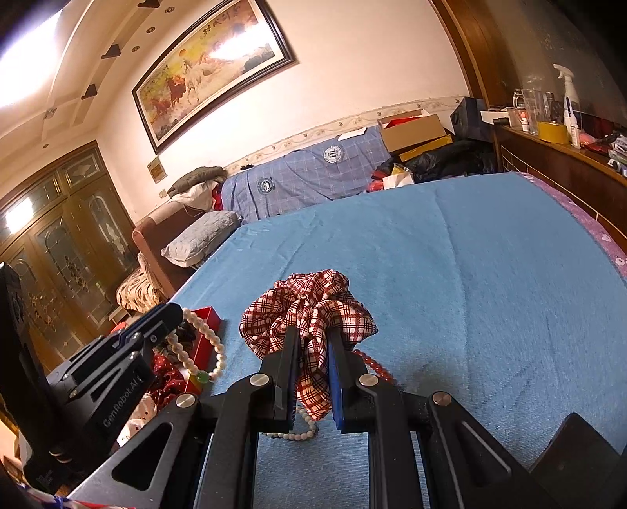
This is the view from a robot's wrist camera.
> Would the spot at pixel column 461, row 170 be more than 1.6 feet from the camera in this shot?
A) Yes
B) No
A
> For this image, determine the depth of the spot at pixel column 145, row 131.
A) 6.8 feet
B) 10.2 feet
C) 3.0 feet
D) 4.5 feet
A
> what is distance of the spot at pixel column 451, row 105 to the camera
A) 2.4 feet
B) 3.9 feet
B
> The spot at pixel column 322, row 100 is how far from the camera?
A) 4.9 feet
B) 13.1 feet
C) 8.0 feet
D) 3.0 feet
A
